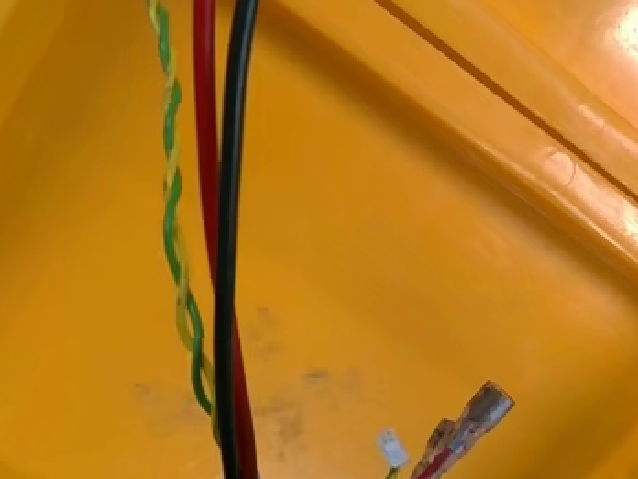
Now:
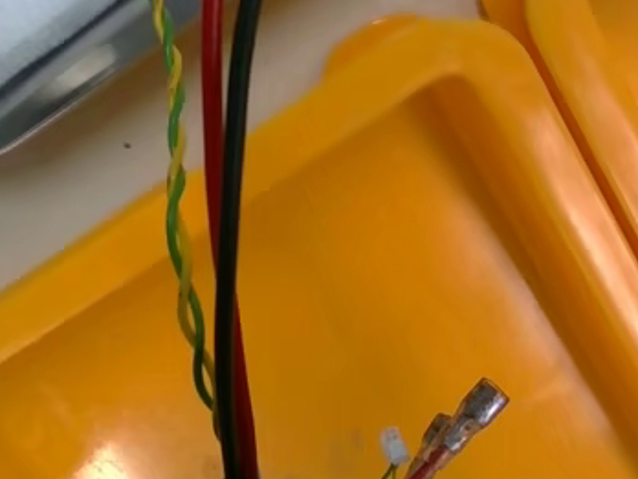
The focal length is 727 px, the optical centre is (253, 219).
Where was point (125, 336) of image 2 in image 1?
[6, 289]
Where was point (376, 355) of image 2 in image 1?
[247, 223]
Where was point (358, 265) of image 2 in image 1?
[186, 138]
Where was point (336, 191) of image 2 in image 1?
[131, 73]
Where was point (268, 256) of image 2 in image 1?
[98, 161]
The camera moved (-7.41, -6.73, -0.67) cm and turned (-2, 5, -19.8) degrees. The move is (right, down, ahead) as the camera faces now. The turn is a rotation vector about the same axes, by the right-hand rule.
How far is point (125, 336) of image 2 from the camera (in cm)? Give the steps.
Match in image 1: (6, 289)
Lens distortion: small
With the camera's turn undone = (6, 289) rotated by (2, -5, 19.8) degrees = (-71, 164)
Parallax in x = -71 - 125 = -196 px
Pixels from centre = -71 - 253 = -324 px
Depth = (focal length * move right - pixels from centre * move ahead) / parallax = (727 * (-7.41) - (-324) * (-0.67)) / (-196) = (-5387.07 - 217.08) / (-196) = -5604.15 / (-196) = 28.6 cm
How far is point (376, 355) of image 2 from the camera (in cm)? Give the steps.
Match in image 1: (247, 223)
Lens distortion: small
With the camera's turn undone = (247, 223) rotated by (2, -5, 19.8) degrees = (188, 185)
Parallax in x = 188 - 376 = -188 px
Pixels from centre = 188 - 253 = -65 px
Depth = (focal length * move right - pixels from centre * move ahead) / parallax = (727 * (-7.41) - (-65) * (-0.67)) / (-188) = (-5387.07 - 43.55) / (-188) = -5430.62 / (-188) = 28.9 cm
